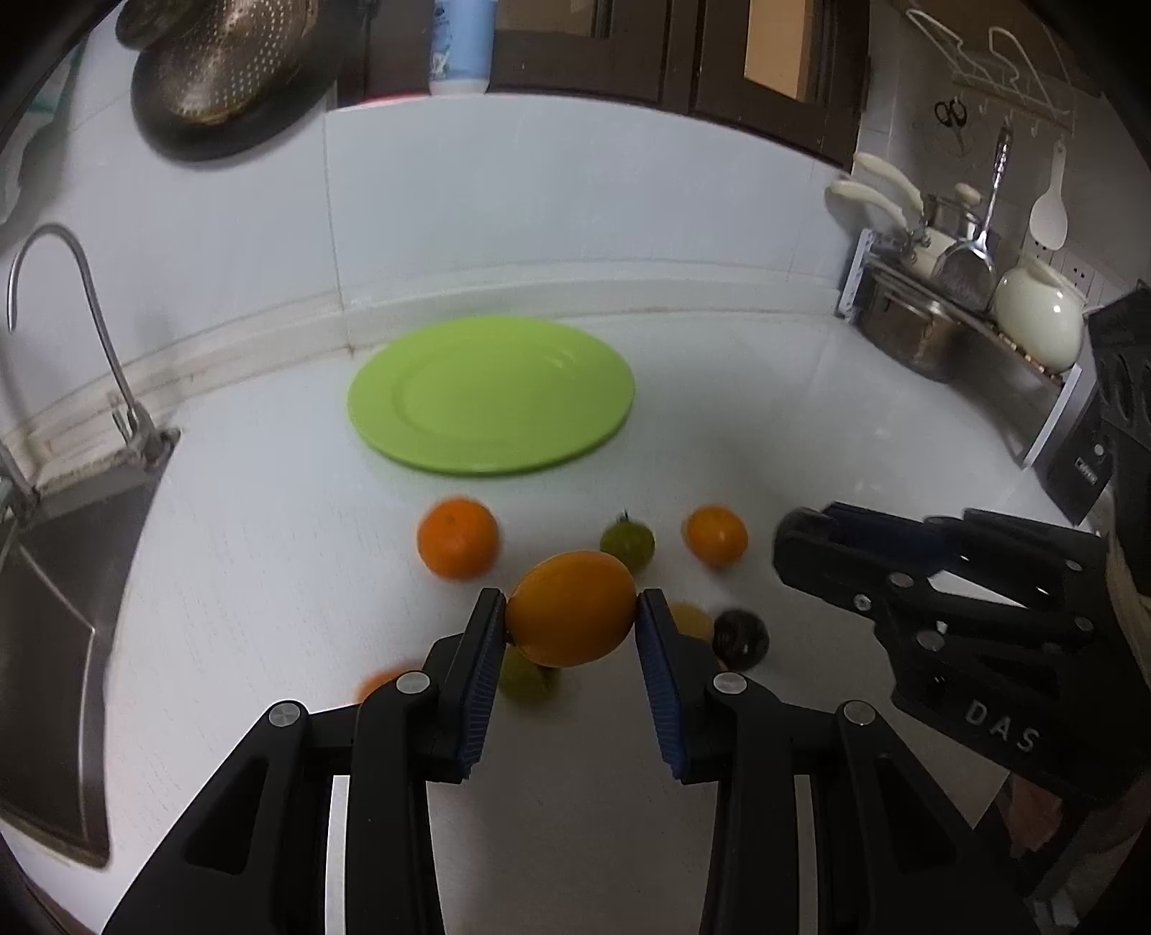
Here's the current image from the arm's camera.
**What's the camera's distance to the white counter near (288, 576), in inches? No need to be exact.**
Approximately 8 in.

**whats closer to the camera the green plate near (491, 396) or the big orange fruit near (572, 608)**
The nearer one is the big orange fruit.

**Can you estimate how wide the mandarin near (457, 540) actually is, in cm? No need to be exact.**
4 cm

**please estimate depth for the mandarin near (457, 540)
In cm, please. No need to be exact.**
About 20 cm.

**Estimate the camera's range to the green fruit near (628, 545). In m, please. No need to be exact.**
The green fruit near (628, 545) sits about 0.21 m away.

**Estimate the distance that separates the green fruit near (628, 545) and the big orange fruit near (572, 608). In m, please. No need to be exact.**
approx 0.11 m

